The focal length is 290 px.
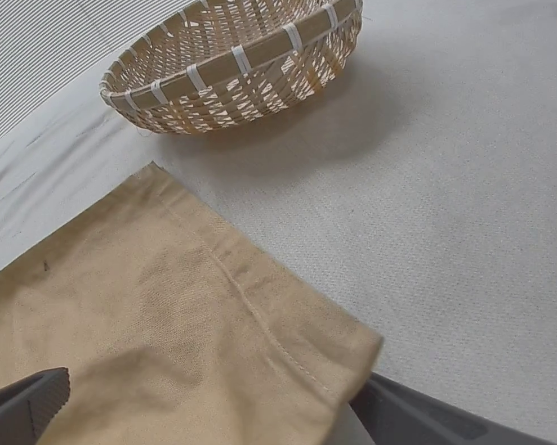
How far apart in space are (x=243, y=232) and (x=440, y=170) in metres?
0.130

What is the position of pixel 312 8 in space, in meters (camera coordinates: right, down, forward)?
(0.051, -0.242, 0.296)

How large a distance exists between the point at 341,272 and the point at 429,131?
0.403 ft

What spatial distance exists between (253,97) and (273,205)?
0.076 metres

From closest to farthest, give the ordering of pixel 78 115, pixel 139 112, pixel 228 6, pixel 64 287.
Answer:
pixel 64 287 < pixel 139 112 < pixel 228 6 < pixel 78 115

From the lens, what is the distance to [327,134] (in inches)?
8.63

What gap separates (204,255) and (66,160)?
0.333 metres

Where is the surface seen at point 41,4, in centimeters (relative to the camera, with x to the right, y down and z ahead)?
(-77.8, -80.3, 65.6)

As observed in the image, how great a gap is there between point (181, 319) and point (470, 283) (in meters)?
0.145

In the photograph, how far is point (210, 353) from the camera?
0.124 metres

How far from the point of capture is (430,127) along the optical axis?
0.198 meters

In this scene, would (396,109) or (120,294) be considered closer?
(120,294)

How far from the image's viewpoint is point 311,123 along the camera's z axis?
23.2 centimetres

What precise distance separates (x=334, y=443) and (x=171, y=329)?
0.092 m

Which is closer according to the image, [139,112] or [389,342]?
[389,342]

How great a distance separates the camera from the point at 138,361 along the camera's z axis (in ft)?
0.419

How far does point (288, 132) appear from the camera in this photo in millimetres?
233

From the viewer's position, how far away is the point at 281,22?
1.066 feet

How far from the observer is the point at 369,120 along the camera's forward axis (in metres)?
0.218

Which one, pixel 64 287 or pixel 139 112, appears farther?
pixel 139 112

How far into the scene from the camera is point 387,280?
0.475 feet

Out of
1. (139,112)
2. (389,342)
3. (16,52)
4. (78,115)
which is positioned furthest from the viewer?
(16,52)

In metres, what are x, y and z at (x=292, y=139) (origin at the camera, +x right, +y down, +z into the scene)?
(0.012, -0.064, 0.227)
